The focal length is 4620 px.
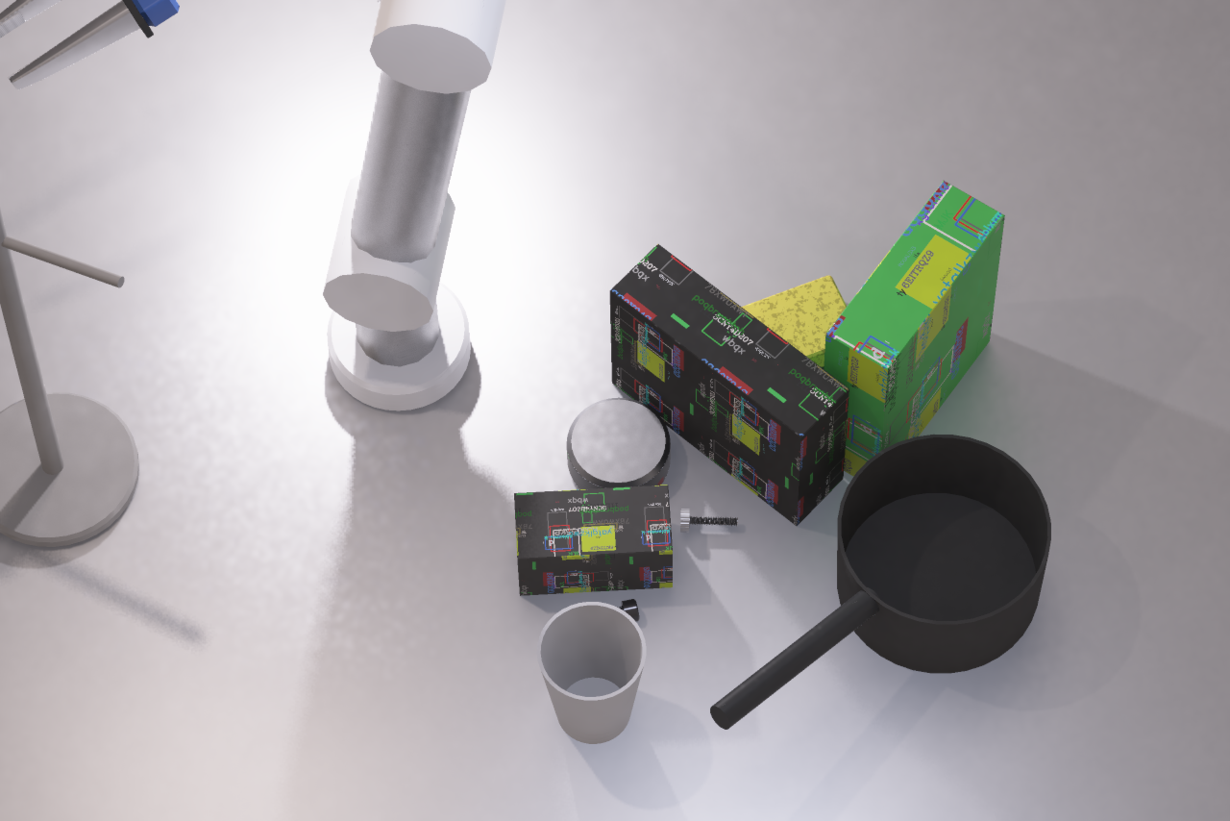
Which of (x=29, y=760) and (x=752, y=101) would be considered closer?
(x=29, y=760)

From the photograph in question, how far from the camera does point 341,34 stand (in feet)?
13.141

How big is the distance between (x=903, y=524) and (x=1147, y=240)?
34.5 cm

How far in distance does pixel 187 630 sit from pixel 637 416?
0.406 metres

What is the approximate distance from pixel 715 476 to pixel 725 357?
0.157 metres

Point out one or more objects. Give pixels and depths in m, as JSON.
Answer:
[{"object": "pot", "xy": [925, 564], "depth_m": 3.748}]

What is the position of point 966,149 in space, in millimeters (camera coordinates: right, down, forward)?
(300, -223, 3942)

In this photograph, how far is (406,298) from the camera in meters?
3.673

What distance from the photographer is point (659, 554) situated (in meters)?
3.690

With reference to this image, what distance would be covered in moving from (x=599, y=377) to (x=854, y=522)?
25.7cm

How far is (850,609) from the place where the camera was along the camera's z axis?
3624 mm

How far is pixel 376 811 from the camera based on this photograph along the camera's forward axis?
11.986 ft

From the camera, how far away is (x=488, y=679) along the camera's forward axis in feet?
12.165

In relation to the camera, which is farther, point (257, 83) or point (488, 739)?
point (257, 83)

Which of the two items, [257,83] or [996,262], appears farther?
[257,83]

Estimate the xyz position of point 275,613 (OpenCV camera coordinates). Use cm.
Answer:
(-27.5, 16.5, 373.8)

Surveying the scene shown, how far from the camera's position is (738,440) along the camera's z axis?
3730 mm

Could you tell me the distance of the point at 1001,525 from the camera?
3.764 m
